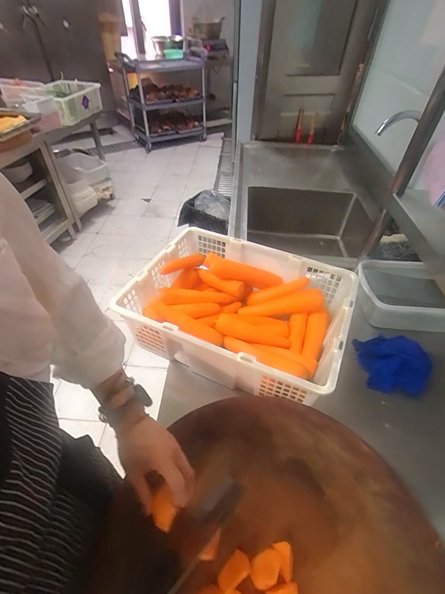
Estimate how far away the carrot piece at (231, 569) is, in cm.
38.4
